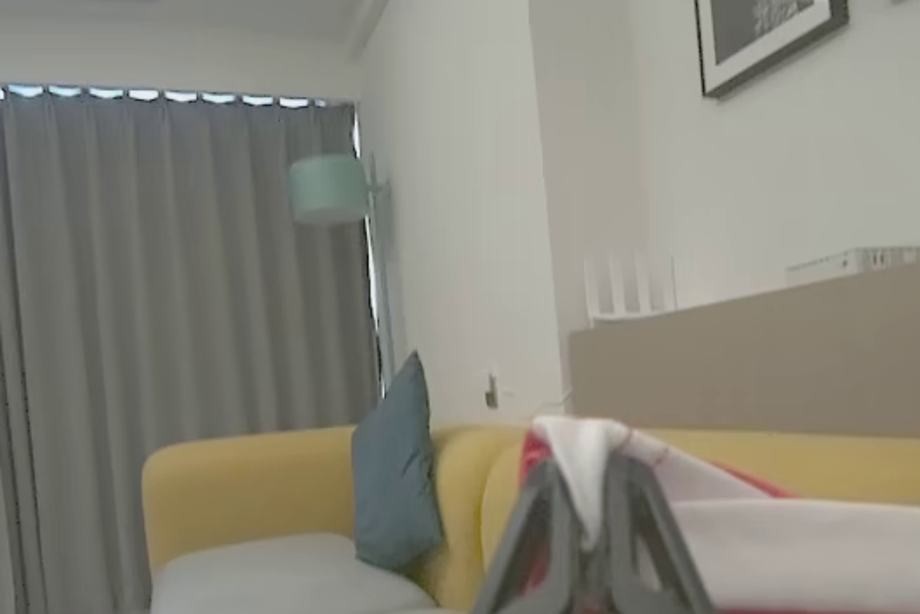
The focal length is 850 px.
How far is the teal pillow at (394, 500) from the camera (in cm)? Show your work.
Real size ≈ 41.5 cm
Opposite edges: (382, 397), (402, 568)
Apparent size = √((402 − 382)² + (568 − 397)²) = 172 px
Distance from the camera = focal length × real size ÷ apparent size = 850 × 41.5 ÷ 172 = 205.1 cm
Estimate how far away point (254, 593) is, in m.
1.85
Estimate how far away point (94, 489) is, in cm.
333.0
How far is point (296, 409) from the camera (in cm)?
367.7
